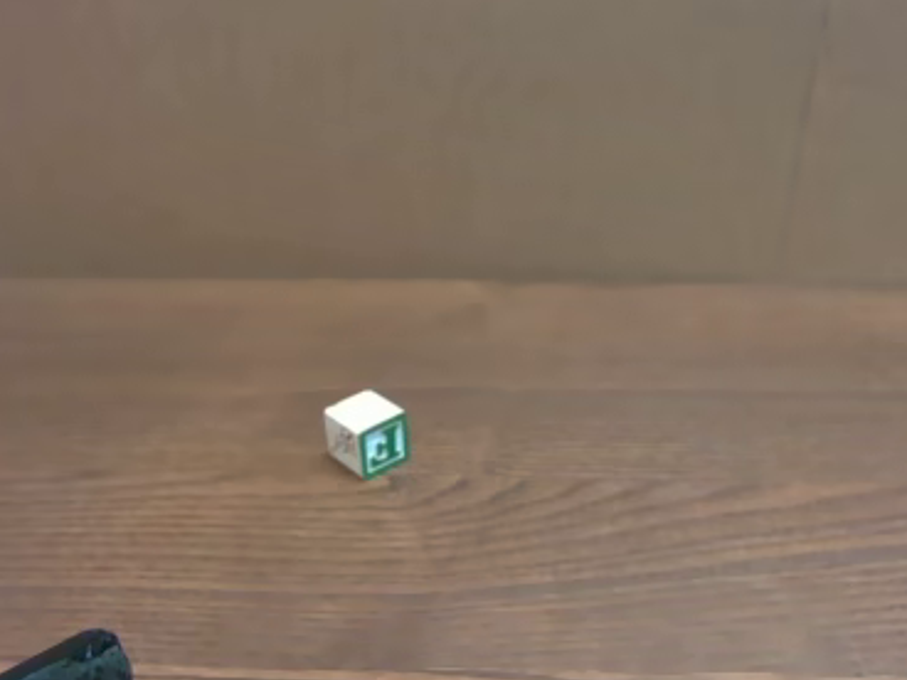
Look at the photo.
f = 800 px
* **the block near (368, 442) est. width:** 4.3 cm.
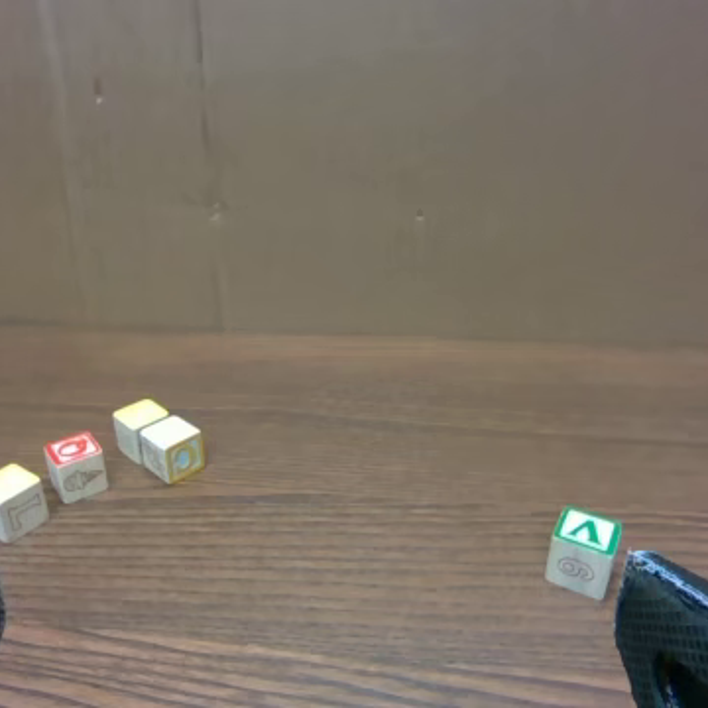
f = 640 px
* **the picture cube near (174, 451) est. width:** 4.3 cm.
